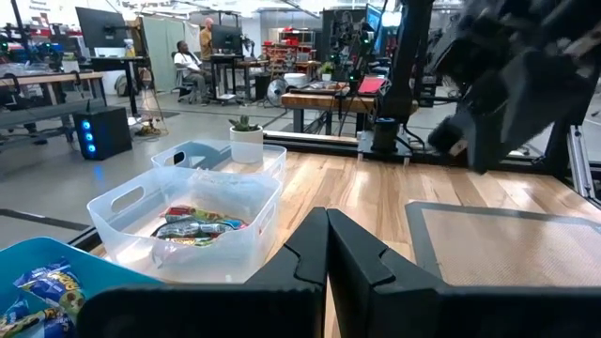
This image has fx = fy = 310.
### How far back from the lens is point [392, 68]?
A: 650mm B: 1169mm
A

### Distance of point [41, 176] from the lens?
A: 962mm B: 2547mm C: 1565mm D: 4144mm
B

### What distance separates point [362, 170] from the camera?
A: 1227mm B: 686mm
B

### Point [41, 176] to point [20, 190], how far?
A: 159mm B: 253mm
B

